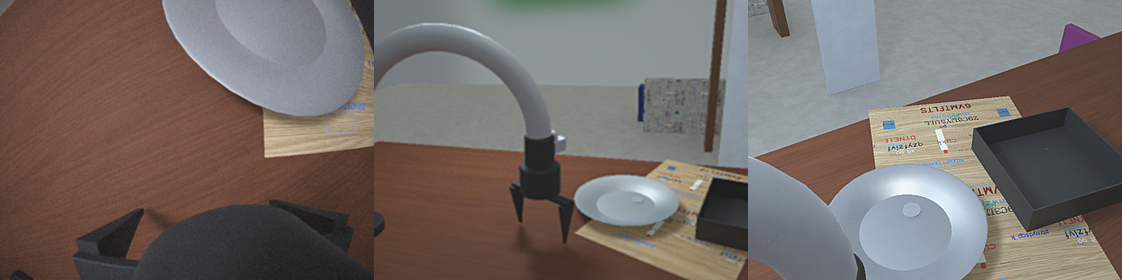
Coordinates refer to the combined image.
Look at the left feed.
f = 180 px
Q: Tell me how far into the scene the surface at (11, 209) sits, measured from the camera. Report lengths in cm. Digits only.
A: 15.2
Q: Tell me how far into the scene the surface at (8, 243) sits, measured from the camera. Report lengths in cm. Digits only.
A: 15.7
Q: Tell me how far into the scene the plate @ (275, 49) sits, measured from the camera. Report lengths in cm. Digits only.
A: 13.0
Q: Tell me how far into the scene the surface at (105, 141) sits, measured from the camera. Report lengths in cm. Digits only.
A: 14.3
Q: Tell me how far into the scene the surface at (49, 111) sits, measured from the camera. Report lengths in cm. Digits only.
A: 14.3
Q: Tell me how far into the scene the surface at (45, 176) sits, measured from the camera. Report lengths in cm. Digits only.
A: 14.7
